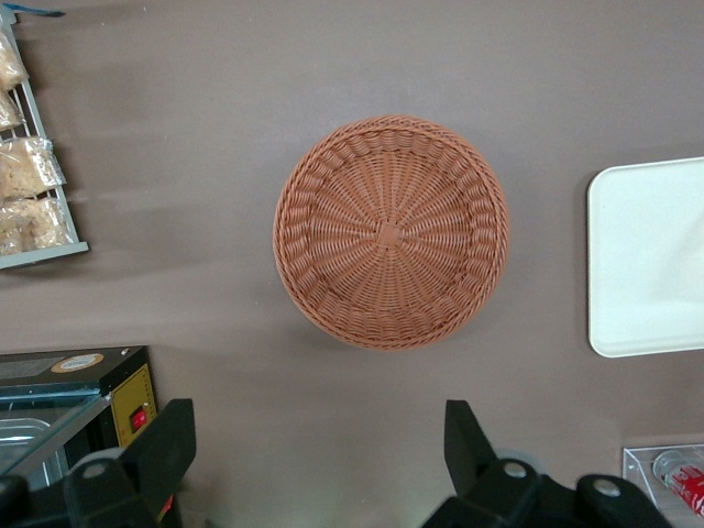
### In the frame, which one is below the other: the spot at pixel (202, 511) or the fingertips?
The spot at pixel (202, 511).

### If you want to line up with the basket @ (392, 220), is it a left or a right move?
Right.

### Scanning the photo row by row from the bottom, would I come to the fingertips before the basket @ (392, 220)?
Yes.

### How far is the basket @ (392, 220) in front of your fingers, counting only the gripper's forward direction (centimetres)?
Roughly 41.7 cm.

